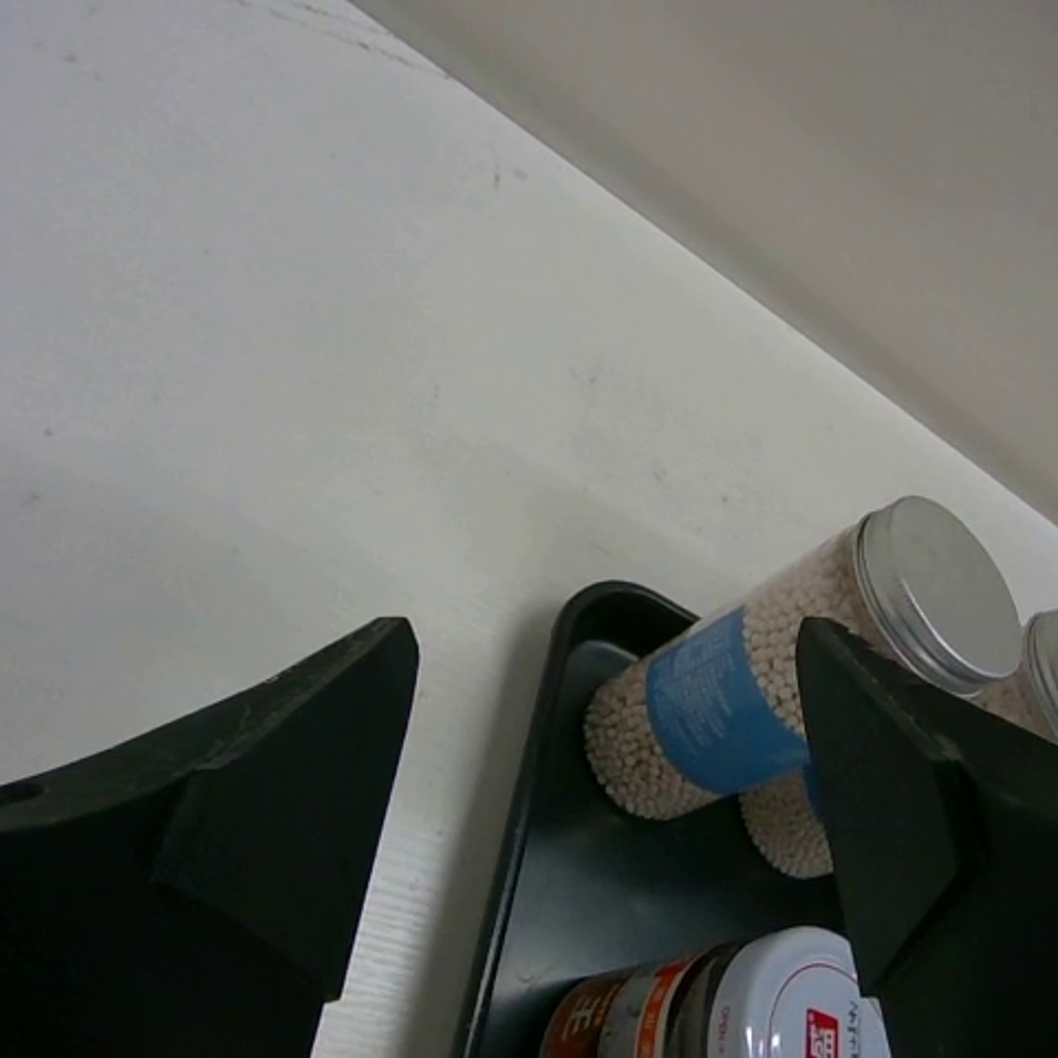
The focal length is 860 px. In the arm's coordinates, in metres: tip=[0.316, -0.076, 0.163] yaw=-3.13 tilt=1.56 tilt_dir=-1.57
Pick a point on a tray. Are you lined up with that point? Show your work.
Tray: pixel (598, 891)
Spot straight below the gripper: (295, 866)
Error right in the picture: about 0.103 m
Error up in the picture: about 0.011 m (as if seen from straight overhead; perspective puts the point's pixel below the landing spot)
Picture right, in the arm's axes = (cos(yaw), sin(yaw)) = (cos(-3.13), sin(-3.13)) = (-1.000, -0.012)
Picture up, in the arm's axes = (-sin(yaw), cos(yaw)) = (0.012, -1.000)
Move = error right * picture right + error up * picture up = 0.103 * (-1.000, -0.012) + 0.011 * (0.012, -1.000) = (-0.103, -0.012) m
Target = tip + move = (0.316, -0.076) + (-0.103, -0.012) = (0.213, -0.088) m
Distance to move = sqrt((-0.103)^2 + (-0.012)^2) = 0.104 m
Lined up (within 0.02 m)? 0.104 >= 0.02, so no
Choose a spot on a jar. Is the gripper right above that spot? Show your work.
Jar: pixel (697, 726)
Spot straight below the gripper: (295, 866)
Error right in the picture: about 0.098 m
Error up in the picture: about 0.047 m
Picture right, in the arm's axes = (cos(yaw), sin(yaw)) = (cos(-3.13), sin(-3.13)) = (-1.000, -0.012)
Picture up, in the arm's axes = (-sin(yaw), cos(yaw)) = (0.012, -1.000)
Move = error right * picture right + error up * picture up = 0.098 * (-1.000, -0.012) + 0.047 * (0.012, -1.000) = (-0.097, -0.048) m
Target = tip + move = (0.316, -0.076) + (-0.097, -0.048) = (0.219, -0.124) m
Distance to move = sqrt((-0.097)^2 + (-0.048)^2) = 0.108 m
Lined up (within 0.02 m)? 0.108 >= 0.02, so no
